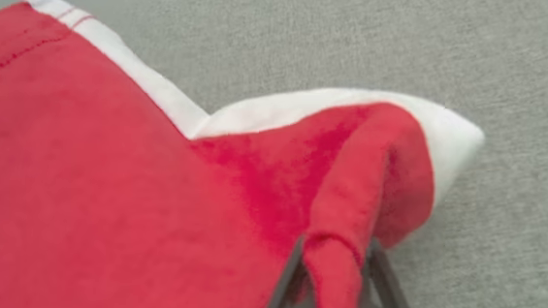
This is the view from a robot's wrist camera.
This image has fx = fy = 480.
Q1. At what distance from the camera does the spot at (471, 238) appear in inches? No need to be exact.
A1. Estimated at 5 inches.

Q2. Any idea how far the spot at (507, 30) is from the spot at (268, 125) in inches? No need to be exact.
A2. Looks like 5 inches.

Q3. Report the point-to-point distance between the spot at (21, 126) and the spot at (545, 299). (in inches) No need to be exact.
A3. ~5 inches

Q4. In this photo, does the spot at (545, 299) lie less than 10 inches from the point the shot was taken from? Write 1 for yes and 0 for no.
A4. 1

